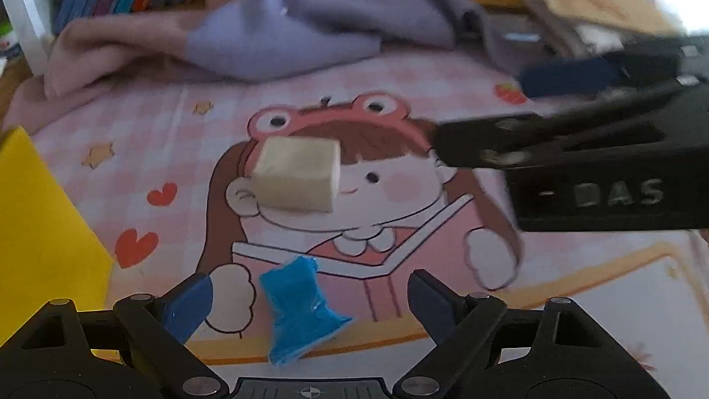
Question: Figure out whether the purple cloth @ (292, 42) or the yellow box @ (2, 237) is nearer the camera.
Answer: The yellow box

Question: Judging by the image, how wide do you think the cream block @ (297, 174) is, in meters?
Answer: Roughly 0.056 meters

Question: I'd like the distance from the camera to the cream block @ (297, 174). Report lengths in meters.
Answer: Roughly 0.232 meters

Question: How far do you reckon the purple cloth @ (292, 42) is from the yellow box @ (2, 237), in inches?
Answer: Roughly 11.7 inches

